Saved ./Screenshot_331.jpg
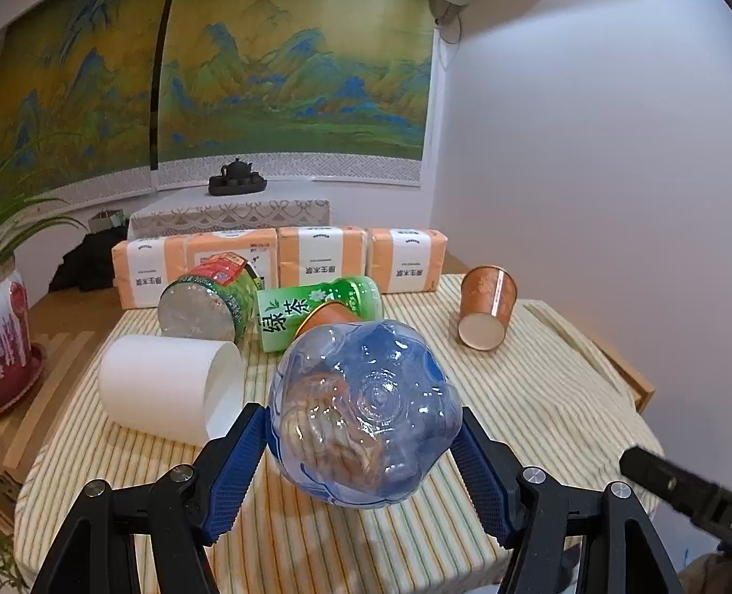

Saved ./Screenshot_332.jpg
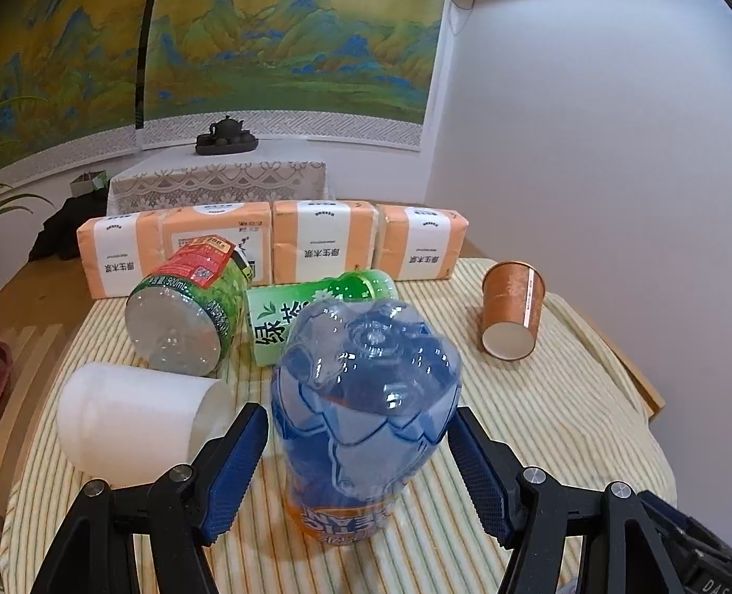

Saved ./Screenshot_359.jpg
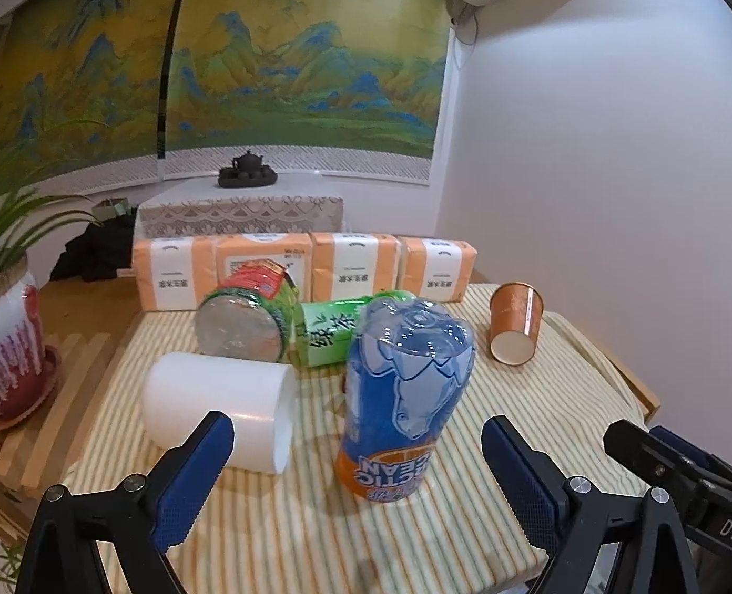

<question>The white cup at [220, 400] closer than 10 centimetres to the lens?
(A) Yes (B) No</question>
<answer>(B)</answer>
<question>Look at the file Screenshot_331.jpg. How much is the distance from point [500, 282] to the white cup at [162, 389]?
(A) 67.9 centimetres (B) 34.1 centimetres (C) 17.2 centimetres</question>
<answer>(B)</answer>
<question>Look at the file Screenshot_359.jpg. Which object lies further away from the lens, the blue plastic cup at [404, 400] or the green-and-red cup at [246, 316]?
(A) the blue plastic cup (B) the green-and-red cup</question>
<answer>(B)</answer>
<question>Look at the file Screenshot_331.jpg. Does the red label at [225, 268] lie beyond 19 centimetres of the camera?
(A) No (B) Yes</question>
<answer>(B)</answer>
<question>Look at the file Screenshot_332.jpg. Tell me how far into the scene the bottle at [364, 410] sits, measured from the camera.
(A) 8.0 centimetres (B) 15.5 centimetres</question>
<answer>(A)</answer>
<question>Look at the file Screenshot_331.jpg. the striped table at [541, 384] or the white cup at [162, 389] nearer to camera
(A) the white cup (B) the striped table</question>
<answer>(A)</answer>
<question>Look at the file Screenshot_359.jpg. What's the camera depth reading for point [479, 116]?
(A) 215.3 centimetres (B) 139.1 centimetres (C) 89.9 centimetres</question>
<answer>(B)</answer>
